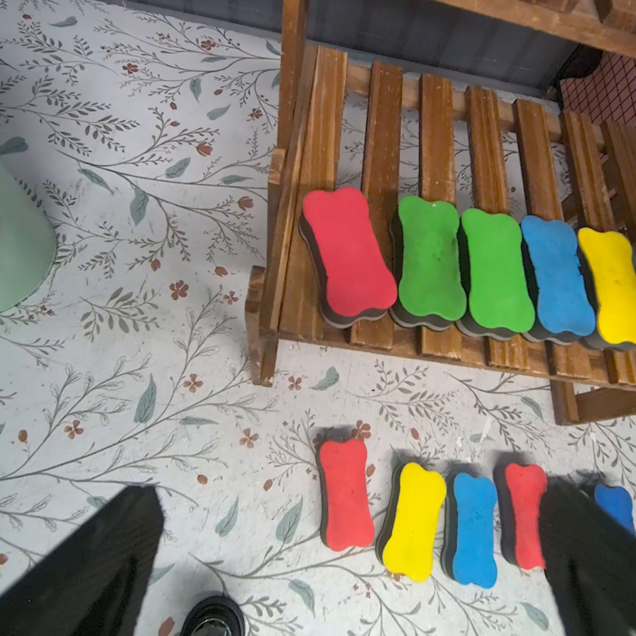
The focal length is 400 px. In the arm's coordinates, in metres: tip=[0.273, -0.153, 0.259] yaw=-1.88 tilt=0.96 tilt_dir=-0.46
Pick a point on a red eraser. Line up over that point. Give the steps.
Red eraser: pixel (350, 529)
Spot straight below the gripper: (278, 499)
Error right in the picture ≈ 0.052 m
Error up in the picture ≈ -0.019 m
Picture right, in the arm's axes = (cos(yaw), sin(yaw)) = (cos(-1.88), sin(-1.88)) = (-0.304, -0.953)
Picture up, in the arm's axes = (-sin(yaw), cos(yaw)) = (0.953, -0.304)
Move = error right × picture right + error up × picture up = 0.052 × (-0.304, -0.953) + (-0.019) × (0.953, -0.304) = (-0.034, -0.044) m
Goal = tip + move = (0.273, -0.153) + (-0.034, -0.044) = (0.239, -0.197) m
Length of the move = √((-0.034)² + (-0.044)²) = 0.056 m
Already lined up (within 0.02 m)? 0.056 ≥ 0.02, so no
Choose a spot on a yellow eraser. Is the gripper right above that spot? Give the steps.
Yellow eraser: pixel (405, 557)
Spot straight below the gripper: (278, 499)
Error right in the picture ≈ 0.094 m
Error up in the picture ≈ -0.036 m
Picture right, in the arm's axes = (cos(yaw), sin(yaw)) = (cos(-1.88), sin(-1.88)) = (-0.304, -0.953)
Picture up, in the arm's axes = (-sin(yaw), cos(yaw)) = (0.953, -0.304)
Move = error right × picture right + error up × picture up = 0.094 × (-0.304, -0.953) + (-0.036) × (0.953, -0.304) = (-0.063, -0.079) m
Goal = tip + move = (0.273, -0.153) + (-0.063, -0.079) = (0.210, -0.232) m
Length of the move = √((-0.063)² + (-0.079)²) = 0.101 m
Lined up (within 0.02 m)? 0.101 ≥ 0.02, so no
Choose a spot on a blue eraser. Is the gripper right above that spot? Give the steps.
Blue eraser: pixel (473, 562)
Spot straight below the gripper: (278, 499)
Error right in the picture ≈ 0.147 m
Error up in the picture ≈ -0.040 m
Picture right, in the arm's axes = (cos(yaw), sin(yaw)) = (cos(-1.88), sin(-1.88)) = (-0.304, -0.953)
Picture up, in the arm's axes = (-sin(yaw), cos(yaw)) = (0.953, -0.304)
Move = error right × picture right + error up × picture up = 0.147 × (-0.304, -0.953) + (-0.040) × (0.953, -0.304) = (-0.083, -0.128) m
Goal = tip + move = (0.273, -0.153) + (-0.083, -0.128) = (0.190, -0.281) m
Length of the move = √((-0.083)² + (-0.128)²) = 0.153 m
Lined up (within 0.02 m)? 0.153 ≥ 0.02, so no
